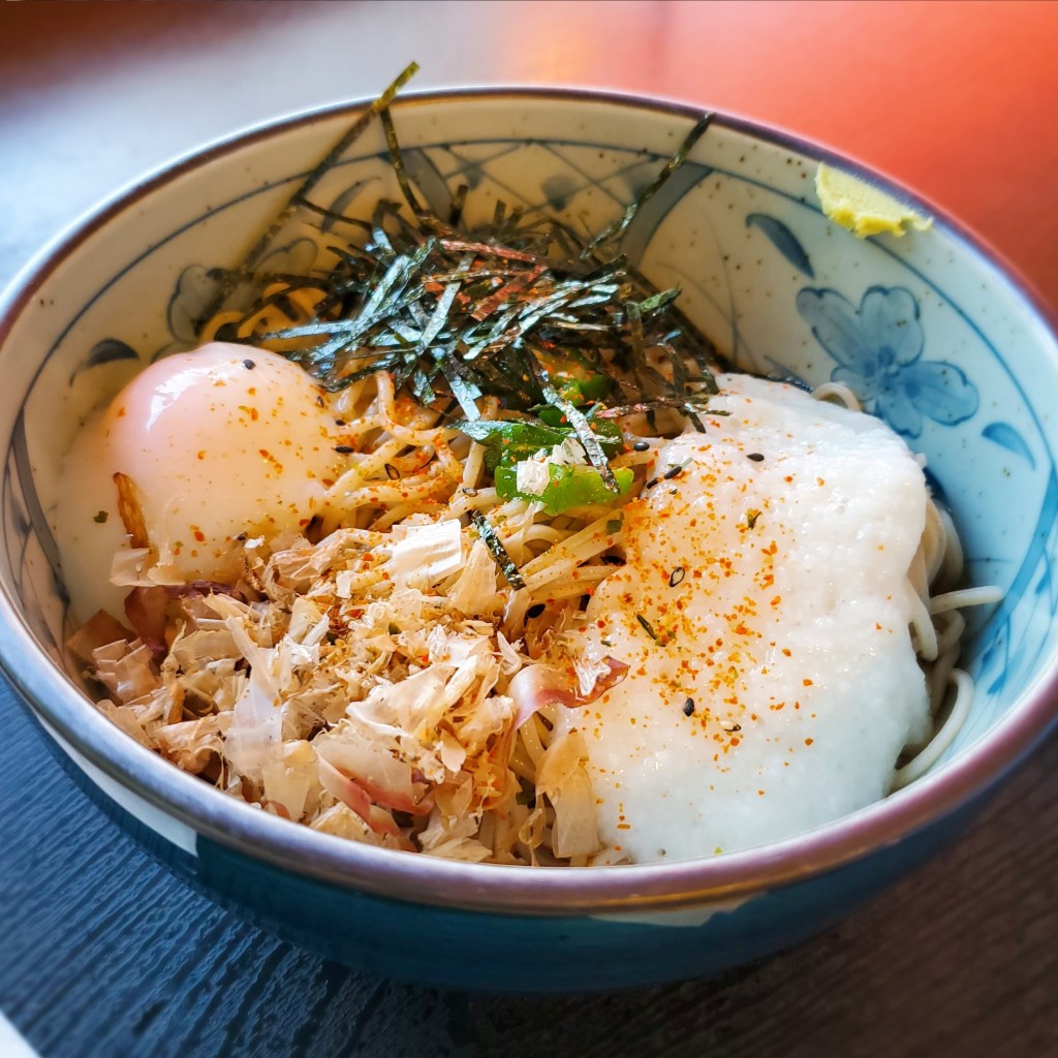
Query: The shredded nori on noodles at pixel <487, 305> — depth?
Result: ~25.4 cm
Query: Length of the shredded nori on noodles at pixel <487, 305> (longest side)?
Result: ~8.6 cm
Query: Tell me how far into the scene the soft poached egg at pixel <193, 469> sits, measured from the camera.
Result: ~22.8 cm
